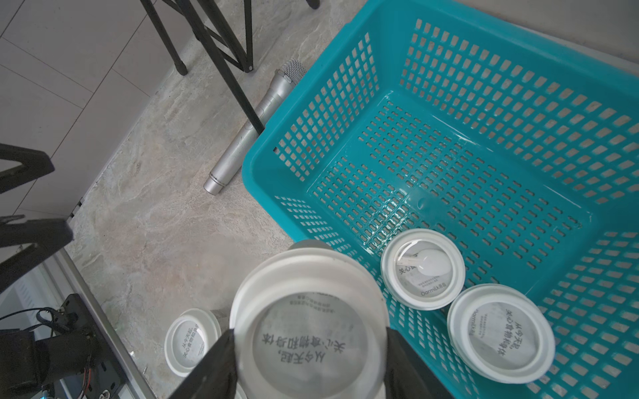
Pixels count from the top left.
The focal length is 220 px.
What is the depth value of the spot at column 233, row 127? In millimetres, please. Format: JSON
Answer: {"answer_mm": 418}
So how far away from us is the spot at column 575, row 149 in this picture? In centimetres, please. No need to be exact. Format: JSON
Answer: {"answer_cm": 22}
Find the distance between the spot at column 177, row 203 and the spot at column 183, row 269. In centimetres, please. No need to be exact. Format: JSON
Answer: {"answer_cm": 12}
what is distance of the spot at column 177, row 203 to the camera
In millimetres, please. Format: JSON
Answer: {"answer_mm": 419}
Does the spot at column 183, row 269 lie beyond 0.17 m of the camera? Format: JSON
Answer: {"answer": true}
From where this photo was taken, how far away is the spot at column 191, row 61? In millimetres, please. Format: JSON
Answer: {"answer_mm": 485}
